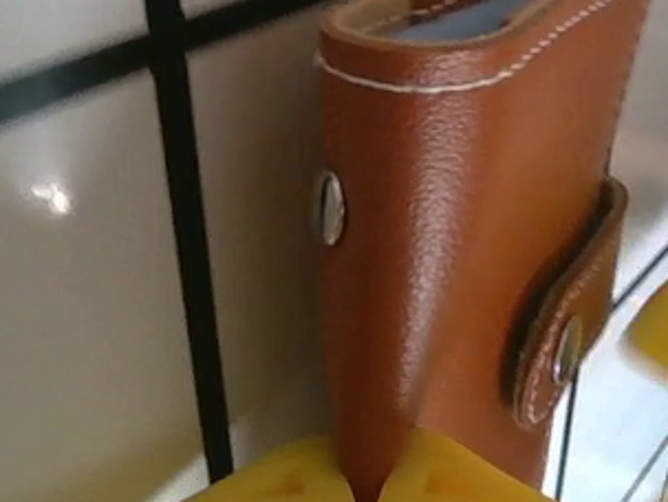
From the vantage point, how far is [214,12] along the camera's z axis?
7.8 centimetres

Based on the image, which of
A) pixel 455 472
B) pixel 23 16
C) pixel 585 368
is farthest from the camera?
pixel 585 368

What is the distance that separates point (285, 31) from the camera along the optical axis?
8.5 centimetres

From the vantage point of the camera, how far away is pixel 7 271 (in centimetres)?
7.1

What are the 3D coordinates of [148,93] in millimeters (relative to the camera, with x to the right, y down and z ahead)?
(-16, -14, 75)

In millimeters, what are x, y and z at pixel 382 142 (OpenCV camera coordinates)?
(4, -9, 68)

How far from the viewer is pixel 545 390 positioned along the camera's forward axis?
11.7cm

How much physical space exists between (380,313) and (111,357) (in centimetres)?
2.7

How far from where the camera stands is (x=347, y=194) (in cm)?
7.1

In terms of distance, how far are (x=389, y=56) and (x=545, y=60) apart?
0.025 meters

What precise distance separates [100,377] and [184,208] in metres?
0.018

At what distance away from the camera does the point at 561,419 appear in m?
0.200

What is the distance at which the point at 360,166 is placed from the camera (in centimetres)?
6.9

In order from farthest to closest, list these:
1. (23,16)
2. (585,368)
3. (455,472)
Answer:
(585,368), (455,472), (23,16)

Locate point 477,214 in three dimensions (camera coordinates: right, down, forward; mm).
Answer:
(13, -3, 80)

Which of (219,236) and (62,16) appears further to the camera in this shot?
(219,236)

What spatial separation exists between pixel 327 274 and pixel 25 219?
0.084 feet

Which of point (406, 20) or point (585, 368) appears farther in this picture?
point (585, 368)

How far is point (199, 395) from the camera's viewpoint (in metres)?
0.096

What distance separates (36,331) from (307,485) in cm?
2.8

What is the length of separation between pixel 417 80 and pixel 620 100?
0.208 feet

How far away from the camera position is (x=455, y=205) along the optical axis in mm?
74
